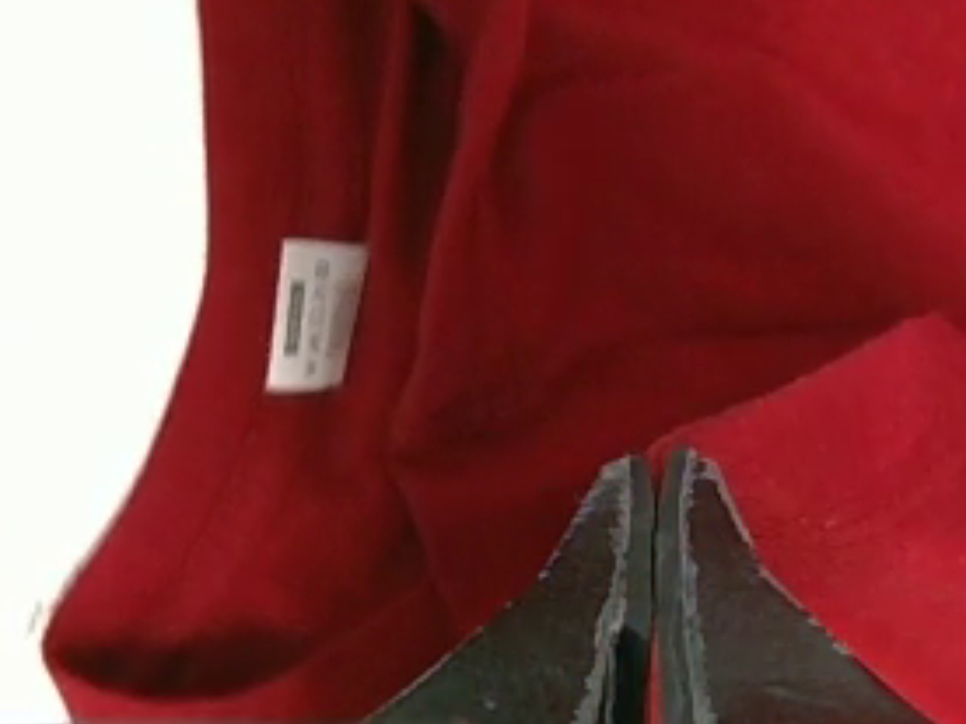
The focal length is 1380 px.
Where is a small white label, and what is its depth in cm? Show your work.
Pixel: (320, 274)
Edges: (307, 388), (325, 243)
Apparent span = √((325 - 307)² + (388 - 243)²) = 146 px
Real span ≈ 2.6 cm
Depth = focal length · real span / apparent span = 1380 · 2.6 / 146 = 24.6 cm
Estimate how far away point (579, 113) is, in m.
0.249
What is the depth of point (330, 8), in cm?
23.4
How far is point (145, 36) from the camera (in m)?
0.232
